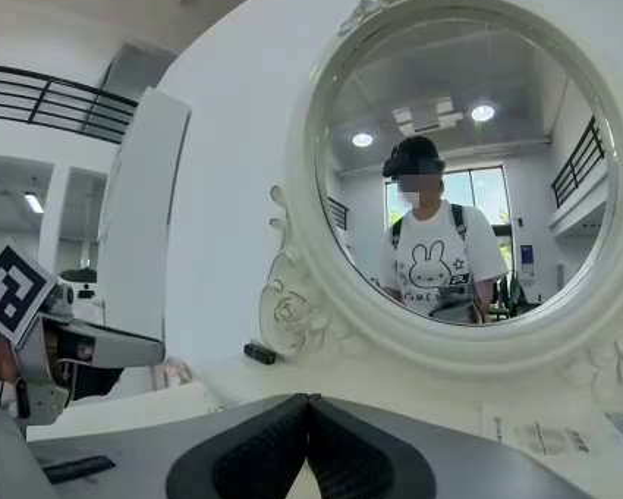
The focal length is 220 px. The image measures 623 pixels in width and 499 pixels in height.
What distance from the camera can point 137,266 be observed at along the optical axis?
757mm

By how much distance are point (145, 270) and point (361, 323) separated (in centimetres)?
91.3

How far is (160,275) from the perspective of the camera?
83.2 centimetres

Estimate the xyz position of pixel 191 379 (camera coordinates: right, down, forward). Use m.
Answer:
(-0.397, 0.414, 0.590)

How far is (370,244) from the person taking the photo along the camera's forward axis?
1.040ft

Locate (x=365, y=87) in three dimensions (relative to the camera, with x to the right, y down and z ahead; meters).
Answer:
(0.099, -0.304, 0.368)

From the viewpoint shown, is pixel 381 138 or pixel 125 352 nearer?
pixel 125 352

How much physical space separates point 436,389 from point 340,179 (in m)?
0.332

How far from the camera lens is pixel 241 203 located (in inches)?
20.23

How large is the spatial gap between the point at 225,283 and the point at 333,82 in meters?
0.498

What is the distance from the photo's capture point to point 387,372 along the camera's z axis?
0.241 m

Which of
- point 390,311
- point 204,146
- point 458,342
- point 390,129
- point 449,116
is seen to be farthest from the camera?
point 204,146

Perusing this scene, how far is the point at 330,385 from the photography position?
28.0 centimetres

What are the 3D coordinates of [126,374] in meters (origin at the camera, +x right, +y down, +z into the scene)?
(-0.761, 0.485, 0.649)

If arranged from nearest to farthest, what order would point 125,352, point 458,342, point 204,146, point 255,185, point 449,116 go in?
point 125,352, point 458,342, point 449,116, point 255,185, point 204,146

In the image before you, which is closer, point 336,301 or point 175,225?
point 336,301

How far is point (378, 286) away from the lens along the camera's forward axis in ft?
0.915

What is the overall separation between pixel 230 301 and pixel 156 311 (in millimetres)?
574

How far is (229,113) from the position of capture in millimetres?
660

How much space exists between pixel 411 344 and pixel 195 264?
0.641 meters

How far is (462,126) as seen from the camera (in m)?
0.268

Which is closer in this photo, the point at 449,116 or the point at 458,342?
the point at 458,342

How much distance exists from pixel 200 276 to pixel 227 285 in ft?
0.565
